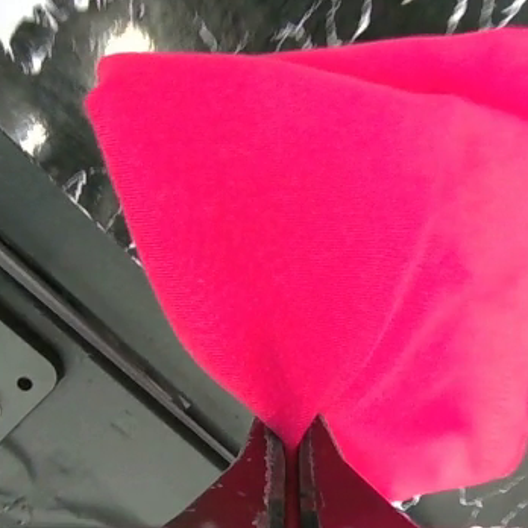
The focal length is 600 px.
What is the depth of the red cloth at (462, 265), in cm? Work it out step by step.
Actual span ~ 17.9 cm
Opposite edges: (433, 39), (490, 478)
Span in the image = sqrt((490 - 433)**2 + (478 - 39)**2) = 443 px
Distance = focal length * actual span / span in the image = 600 * 17.9 / 443 = 24.2 cm
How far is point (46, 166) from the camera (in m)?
0.23
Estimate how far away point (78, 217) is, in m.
0.24
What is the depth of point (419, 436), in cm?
25.3
